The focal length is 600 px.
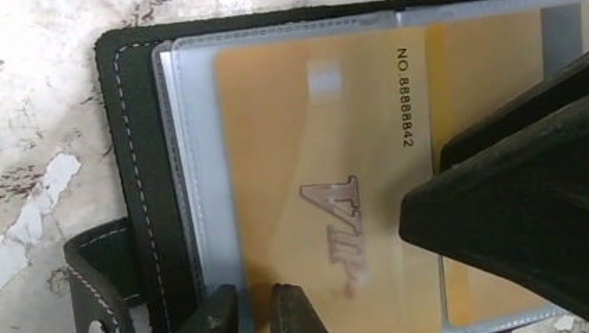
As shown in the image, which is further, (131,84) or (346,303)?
(346,303)

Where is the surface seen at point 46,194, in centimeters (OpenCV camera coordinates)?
(-5.6, 0.6, 13.5)

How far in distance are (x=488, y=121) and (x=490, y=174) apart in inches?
1.42

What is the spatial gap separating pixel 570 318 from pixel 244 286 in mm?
125

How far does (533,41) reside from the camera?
0.17 metres

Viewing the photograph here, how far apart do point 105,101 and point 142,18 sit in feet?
0.07

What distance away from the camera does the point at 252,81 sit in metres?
0.14

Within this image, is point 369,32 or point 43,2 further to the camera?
point 369,32

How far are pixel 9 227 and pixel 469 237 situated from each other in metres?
0.10

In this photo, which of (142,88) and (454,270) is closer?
(142,88)

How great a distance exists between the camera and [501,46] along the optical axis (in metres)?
0.17

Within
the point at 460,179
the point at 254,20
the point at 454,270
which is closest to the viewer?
the point at 460,179

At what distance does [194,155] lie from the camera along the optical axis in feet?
0.46

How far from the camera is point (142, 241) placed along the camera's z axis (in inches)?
5.44

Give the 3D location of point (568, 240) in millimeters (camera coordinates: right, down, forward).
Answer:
(53, 14, 118)

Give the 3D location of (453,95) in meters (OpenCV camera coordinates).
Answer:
(0.042, -0.018, 0.162)

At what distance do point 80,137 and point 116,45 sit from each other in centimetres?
2.2

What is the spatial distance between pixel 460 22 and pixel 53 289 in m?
0.12

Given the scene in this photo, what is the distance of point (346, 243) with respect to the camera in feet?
0.51

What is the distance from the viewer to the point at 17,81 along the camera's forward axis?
0.13 meters

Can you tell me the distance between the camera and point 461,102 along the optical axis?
16.3 centimetres

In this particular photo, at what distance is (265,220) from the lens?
0.15m

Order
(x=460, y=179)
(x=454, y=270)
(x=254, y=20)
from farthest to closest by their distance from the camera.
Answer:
(x=454, y=270) → (x=254, y=20) → (x=460, y=179)
